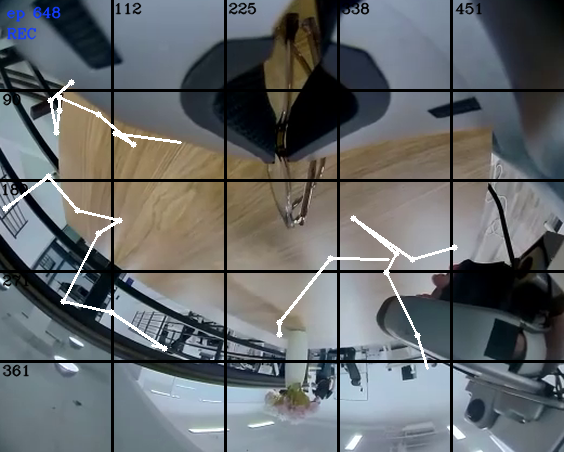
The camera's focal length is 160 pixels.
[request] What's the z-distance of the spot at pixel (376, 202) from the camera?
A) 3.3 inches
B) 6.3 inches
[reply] B
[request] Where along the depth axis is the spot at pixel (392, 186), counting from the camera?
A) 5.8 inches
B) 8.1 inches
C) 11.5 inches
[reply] A
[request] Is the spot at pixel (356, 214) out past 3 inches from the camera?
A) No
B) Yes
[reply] B
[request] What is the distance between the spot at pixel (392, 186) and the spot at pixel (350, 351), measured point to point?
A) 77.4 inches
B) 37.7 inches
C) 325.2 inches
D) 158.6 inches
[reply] D
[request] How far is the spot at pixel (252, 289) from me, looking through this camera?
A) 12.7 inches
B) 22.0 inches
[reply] A
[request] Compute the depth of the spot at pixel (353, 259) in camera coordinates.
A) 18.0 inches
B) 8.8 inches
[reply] B
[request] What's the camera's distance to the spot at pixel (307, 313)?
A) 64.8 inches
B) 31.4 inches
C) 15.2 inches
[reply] C
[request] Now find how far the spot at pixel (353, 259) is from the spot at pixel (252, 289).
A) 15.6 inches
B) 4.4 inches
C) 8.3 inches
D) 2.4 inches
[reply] C
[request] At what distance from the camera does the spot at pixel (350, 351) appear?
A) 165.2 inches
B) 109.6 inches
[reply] B
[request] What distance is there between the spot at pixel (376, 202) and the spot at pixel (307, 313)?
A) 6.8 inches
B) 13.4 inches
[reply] B
